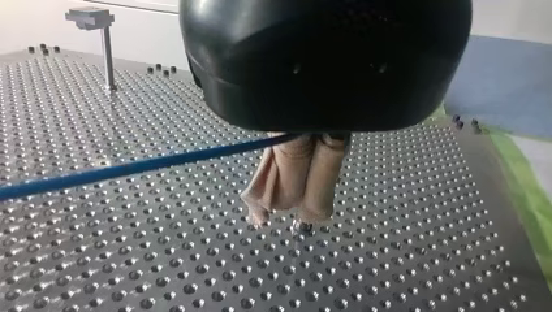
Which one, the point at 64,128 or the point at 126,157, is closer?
the point at 126,157

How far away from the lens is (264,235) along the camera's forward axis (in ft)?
1.077

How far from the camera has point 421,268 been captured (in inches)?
12.37

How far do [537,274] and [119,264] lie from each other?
1.072 ft

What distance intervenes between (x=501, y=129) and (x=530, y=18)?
0.737 meters

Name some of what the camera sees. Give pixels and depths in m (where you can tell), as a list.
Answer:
- tabletop (391,247): 0.333 m
- blue cable (130,168)

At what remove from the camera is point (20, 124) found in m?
0.463

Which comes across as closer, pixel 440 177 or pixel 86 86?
pixel 440 177

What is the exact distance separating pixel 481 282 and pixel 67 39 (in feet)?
4.415

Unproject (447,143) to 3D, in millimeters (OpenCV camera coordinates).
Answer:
(235, -35, 560)

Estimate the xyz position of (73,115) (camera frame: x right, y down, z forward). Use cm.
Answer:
(-26.2, -6.8, 50.3)

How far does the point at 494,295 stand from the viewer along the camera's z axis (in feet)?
0.969

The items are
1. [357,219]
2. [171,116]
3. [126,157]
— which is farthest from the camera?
[171,116]

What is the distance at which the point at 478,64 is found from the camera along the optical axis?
0.915m

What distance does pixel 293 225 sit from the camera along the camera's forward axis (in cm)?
34.4

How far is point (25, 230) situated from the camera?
0.302 meters

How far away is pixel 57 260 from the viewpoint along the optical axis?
27.8 cm

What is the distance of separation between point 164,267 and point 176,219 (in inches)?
2.31
